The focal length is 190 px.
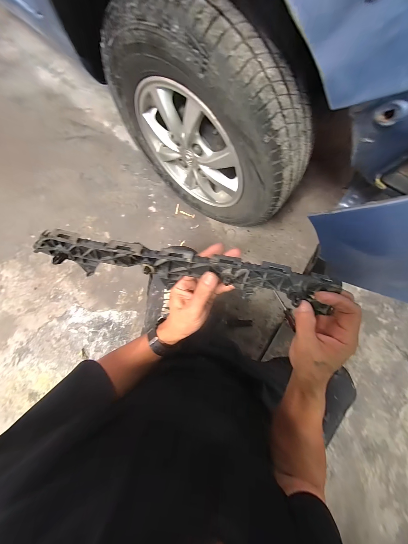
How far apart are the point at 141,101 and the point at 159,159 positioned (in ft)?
0.654

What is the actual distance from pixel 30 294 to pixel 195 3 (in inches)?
39.78

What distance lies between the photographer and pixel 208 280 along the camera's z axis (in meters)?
0.244

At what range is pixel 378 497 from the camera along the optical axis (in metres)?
0.719

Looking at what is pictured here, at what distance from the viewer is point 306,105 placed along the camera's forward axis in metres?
0.356

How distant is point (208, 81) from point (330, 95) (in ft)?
0.668

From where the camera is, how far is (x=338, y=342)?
0.234 m

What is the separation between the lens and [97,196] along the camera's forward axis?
845 mm

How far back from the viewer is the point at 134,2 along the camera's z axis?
1.015 feet

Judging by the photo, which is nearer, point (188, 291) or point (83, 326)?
point (188, 291)

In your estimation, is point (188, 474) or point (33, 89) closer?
point (188, 474)

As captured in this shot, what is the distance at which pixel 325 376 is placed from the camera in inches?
9.69

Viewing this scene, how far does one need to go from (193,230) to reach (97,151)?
22.40 inches

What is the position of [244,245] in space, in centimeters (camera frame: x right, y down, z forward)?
(18.2, -12.0, 85.5)

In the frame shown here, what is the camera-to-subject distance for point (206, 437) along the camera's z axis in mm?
407

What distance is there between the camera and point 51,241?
0.229 meters

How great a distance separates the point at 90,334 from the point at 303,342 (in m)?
0.800

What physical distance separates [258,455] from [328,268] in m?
0.934

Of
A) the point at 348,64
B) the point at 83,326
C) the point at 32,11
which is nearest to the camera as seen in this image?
the point at 348,64

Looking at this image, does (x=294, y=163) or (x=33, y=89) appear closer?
(x=294, y=163)

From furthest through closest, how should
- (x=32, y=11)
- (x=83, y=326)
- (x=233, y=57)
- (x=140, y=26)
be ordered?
(x=83, y=326) → (x=32, y=11) → (x=140, y=26) → (x=233, y=57)

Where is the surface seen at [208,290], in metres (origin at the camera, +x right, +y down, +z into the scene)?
(0.005, 0.023, 0.248)

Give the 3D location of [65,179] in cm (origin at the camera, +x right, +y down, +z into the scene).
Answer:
(-61.5, -40.9, 85.3)
